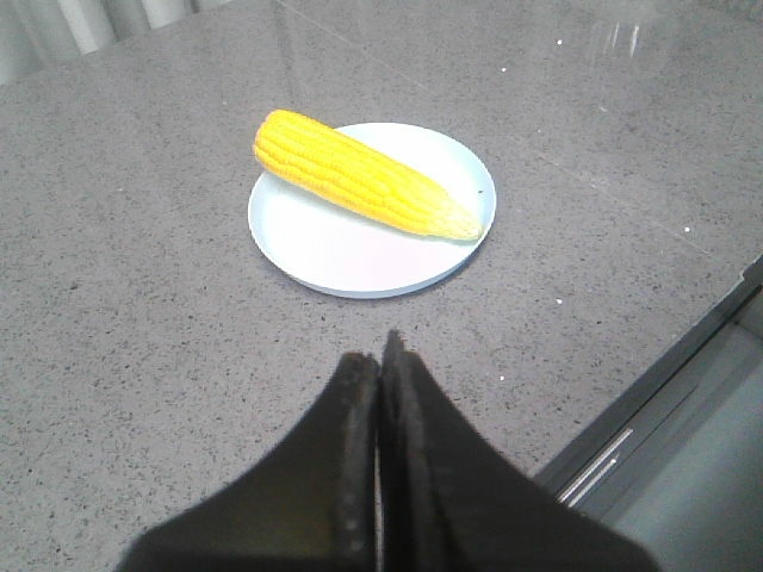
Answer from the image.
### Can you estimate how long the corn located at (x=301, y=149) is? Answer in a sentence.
The true length of the corn located at (x=301, y=149), not its pixel size, is 180 mm.

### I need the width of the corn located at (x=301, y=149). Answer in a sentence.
In reality, the corn located at (x=301, y=149) is 45 mm wide.

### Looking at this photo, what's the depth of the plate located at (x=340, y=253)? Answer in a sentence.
The plate located at (x=340, y=253) sits 418 mm from the camera.

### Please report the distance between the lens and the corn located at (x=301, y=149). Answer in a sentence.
Relative to the camera, the corn located at (x=301, y=149) sits at a depth of 422 mm.

